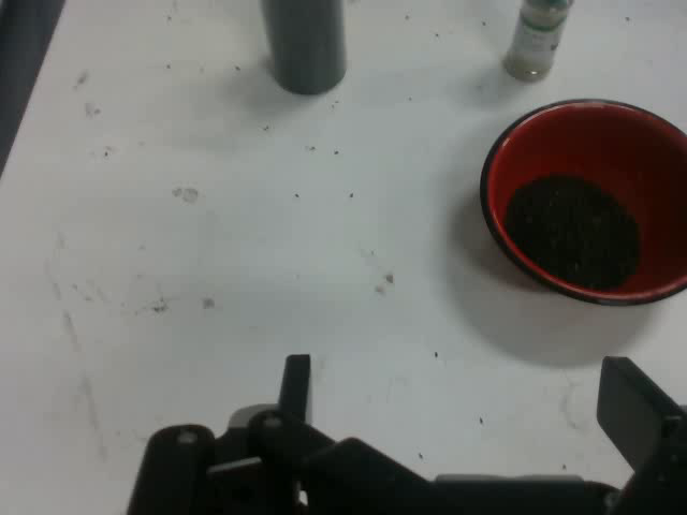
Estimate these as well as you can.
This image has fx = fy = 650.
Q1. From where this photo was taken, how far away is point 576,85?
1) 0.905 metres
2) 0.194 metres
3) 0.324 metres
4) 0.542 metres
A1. 4

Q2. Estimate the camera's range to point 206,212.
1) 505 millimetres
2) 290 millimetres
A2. 1

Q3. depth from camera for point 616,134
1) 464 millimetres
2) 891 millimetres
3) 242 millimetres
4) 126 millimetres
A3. 1

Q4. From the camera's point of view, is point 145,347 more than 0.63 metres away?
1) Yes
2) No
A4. 2

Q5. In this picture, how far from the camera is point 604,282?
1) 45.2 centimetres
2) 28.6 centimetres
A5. 1

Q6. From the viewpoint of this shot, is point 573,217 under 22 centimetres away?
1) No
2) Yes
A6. 1

